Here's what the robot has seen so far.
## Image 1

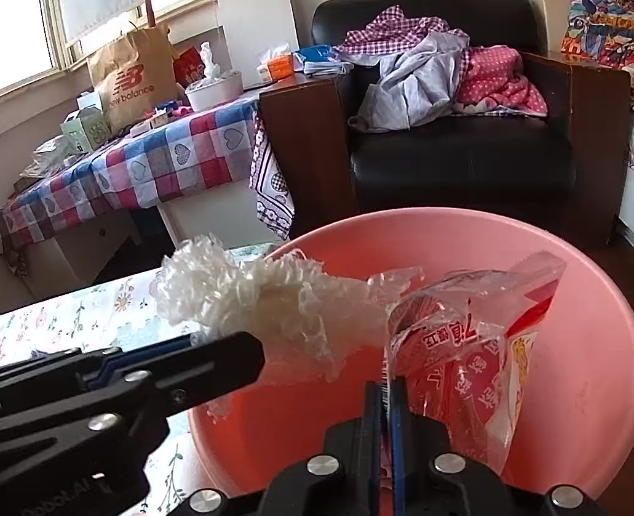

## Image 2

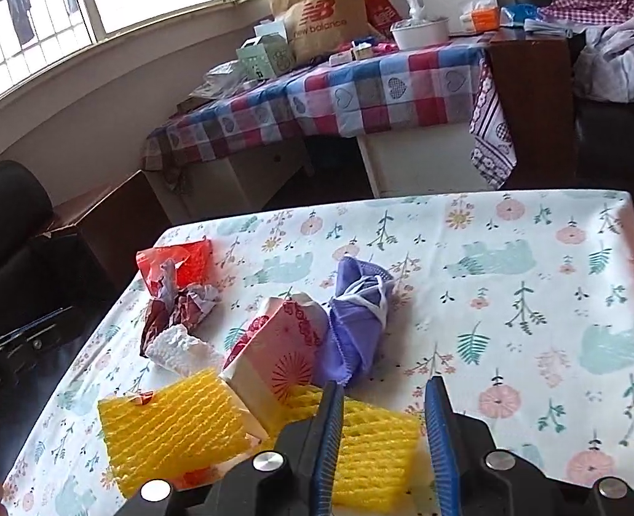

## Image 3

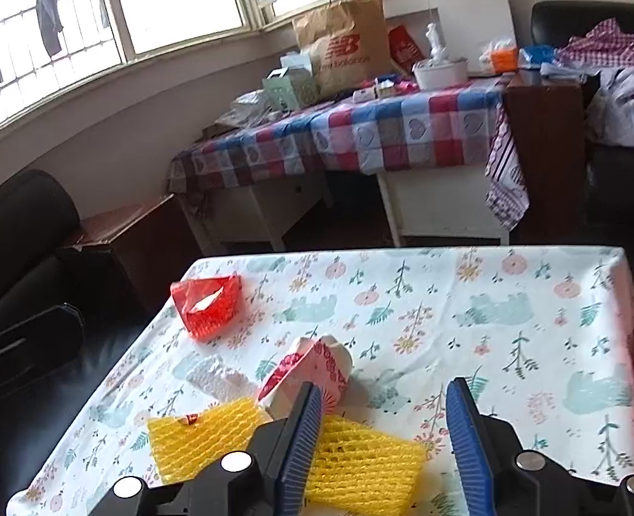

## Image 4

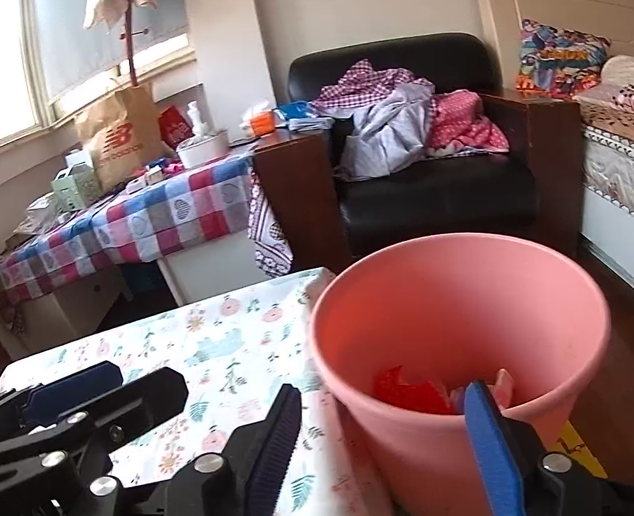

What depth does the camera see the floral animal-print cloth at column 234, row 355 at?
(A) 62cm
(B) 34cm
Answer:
B
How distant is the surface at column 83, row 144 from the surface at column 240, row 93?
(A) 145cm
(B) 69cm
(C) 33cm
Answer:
B
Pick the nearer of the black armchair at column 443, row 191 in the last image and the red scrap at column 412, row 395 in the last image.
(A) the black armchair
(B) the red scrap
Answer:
B
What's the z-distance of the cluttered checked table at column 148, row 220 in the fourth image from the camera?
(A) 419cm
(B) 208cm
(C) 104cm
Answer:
C
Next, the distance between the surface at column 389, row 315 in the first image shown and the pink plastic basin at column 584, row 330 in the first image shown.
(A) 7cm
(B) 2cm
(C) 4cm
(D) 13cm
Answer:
D
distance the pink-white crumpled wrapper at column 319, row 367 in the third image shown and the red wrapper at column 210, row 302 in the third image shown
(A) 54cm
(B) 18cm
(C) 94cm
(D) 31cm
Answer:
B
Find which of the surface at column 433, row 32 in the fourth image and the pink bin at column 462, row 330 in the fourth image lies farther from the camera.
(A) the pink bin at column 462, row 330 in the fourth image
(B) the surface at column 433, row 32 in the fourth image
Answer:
B
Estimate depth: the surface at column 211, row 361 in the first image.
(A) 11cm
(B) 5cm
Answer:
A
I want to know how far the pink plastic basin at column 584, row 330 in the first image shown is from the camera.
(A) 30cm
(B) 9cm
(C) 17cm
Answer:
C
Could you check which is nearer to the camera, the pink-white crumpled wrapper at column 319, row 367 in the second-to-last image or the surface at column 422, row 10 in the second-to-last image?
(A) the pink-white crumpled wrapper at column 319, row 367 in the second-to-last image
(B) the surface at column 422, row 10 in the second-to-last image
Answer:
A
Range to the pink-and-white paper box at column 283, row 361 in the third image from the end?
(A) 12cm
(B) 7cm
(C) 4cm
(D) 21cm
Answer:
D
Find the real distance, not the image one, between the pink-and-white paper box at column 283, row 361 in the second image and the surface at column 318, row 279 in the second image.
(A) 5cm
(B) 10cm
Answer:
B
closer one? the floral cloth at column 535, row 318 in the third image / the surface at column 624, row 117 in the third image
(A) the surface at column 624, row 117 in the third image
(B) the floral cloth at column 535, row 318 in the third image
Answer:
B
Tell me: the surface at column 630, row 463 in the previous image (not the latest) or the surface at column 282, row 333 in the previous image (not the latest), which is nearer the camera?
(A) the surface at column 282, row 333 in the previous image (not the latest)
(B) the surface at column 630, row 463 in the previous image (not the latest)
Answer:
B
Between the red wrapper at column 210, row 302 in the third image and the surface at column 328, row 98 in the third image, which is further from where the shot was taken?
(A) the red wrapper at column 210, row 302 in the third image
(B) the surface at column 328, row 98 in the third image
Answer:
B
